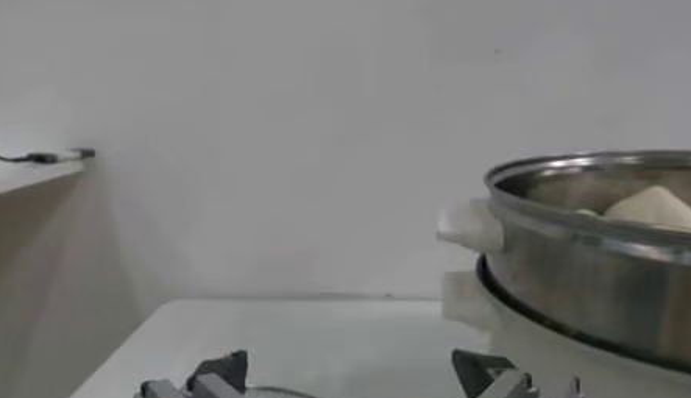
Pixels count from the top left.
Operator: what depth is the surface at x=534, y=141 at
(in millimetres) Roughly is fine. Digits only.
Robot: 662
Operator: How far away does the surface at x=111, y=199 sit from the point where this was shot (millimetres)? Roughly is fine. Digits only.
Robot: 722
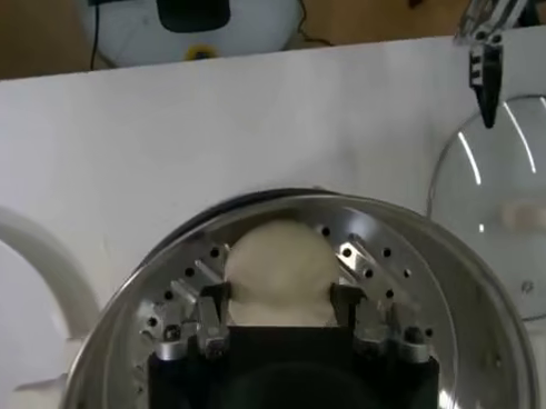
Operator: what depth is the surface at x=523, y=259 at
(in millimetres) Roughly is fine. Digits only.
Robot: 488
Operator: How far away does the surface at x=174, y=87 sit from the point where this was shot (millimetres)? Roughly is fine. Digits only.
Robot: 405
